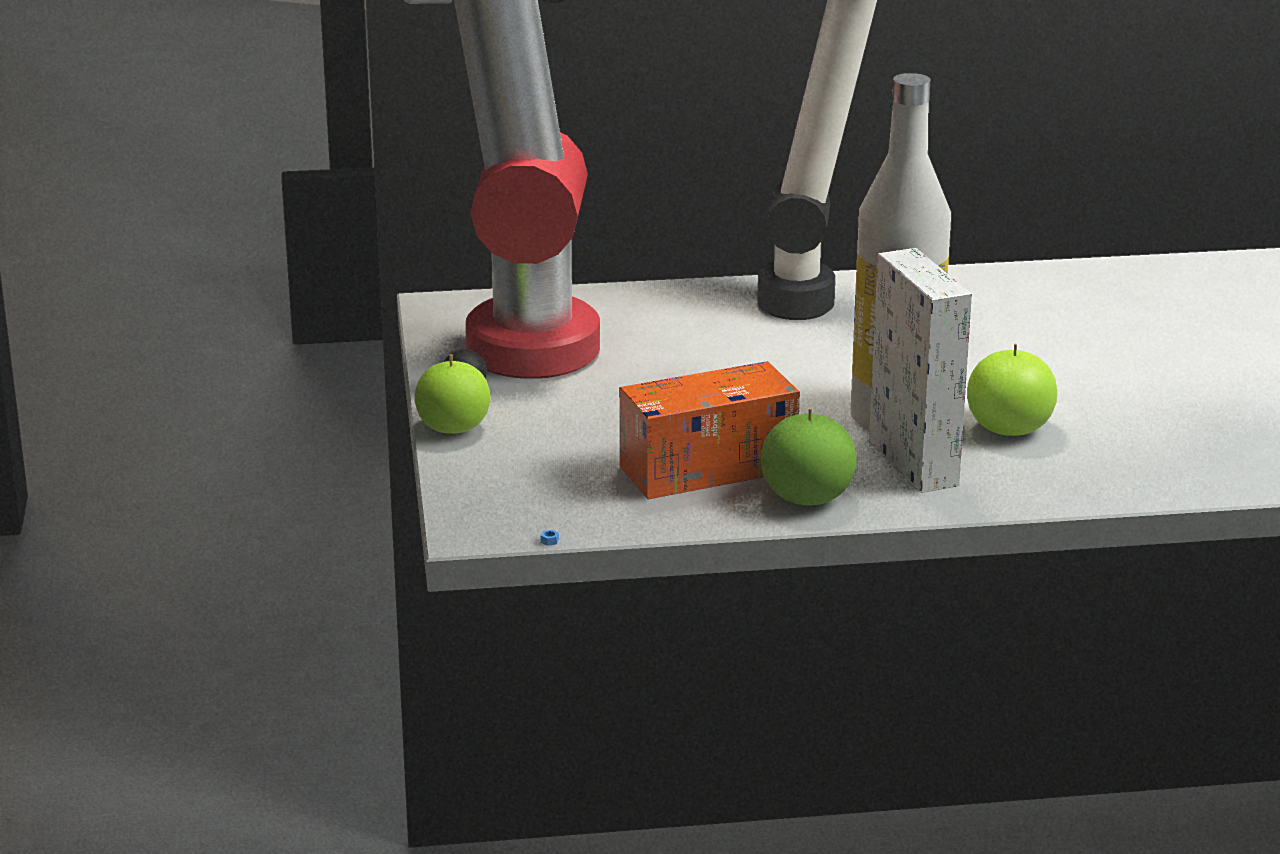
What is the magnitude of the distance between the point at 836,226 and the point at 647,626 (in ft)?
1.739

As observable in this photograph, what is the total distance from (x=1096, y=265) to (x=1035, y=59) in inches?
12.30

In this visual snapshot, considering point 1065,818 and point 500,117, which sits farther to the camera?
point 1065,818

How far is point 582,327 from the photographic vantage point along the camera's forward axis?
7.328 feet

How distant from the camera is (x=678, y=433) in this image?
2003mm

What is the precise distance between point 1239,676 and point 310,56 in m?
3.197

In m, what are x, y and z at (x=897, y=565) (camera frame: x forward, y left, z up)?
(2.917, -0.299, -0.161)

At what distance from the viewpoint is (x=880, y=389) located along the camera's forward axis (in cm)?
207.2

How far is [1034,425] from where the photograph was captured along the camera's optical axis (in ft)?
6.878

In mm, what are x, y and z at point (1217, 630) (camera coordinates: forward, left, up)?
(3017, -694, -245)

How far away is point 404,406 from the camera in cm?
274.3

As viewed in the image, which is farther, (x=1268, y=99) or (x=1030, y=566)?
(x=1030, y=566)

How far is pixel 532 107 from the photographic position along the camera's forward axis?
7.002 ft

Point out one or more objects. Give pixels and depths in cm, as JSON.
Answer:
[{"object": "box", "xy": [701, 427], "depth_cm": 200.9}]

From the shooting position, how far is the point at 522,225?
2162mm

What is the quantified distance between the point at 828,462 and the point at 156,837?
4.474ft

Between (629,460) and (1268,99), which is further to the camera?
(1268,99)

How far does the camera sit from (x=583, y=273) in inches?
106.27
